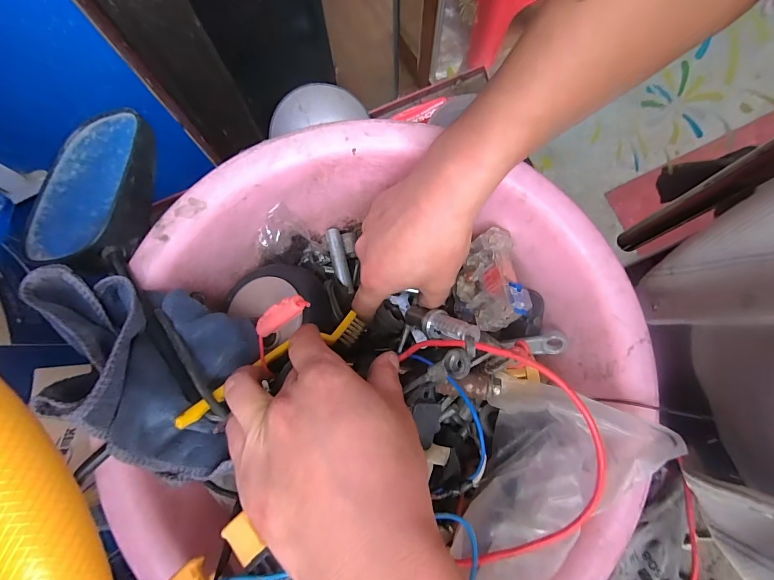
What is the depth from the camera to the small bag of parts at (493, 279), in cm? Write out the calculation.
Edge pixels: (476, 238), (506, 328)
True size across the view: about 8.0 cm
Size in the image = sqrt((506 - 476)^2 + (328 - 238)^2) = 95 px
Focal length: about 390 px
Distance from the camera = focal length * true size / size in the image = 390 * 8.0 / 95 = 32.8 cm
